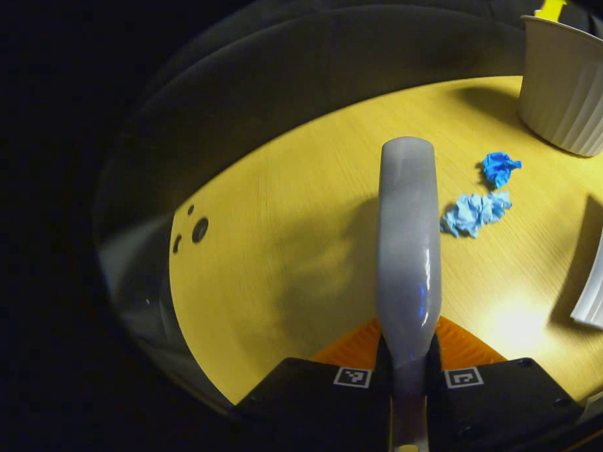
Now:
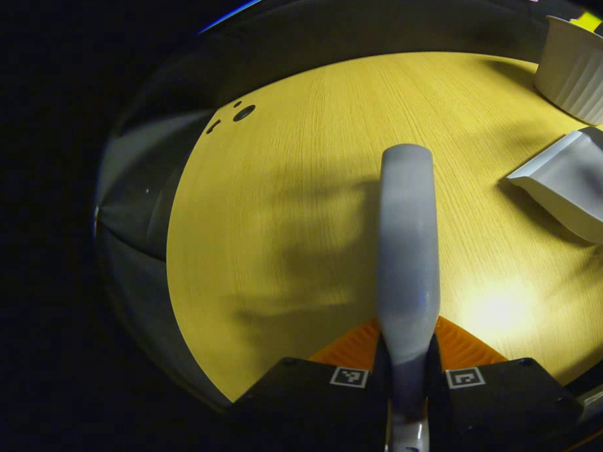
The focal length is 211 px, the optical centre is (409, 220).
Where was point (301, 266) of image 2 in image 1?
hidden
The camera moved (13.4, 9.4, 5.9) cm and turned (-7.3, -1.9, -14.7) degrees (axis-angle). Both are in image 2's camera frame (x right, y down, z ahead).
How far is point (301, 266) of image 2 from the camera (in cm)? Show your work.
Match in image 1: hidden, so can't triangulate
Depth: about 17.6 cm
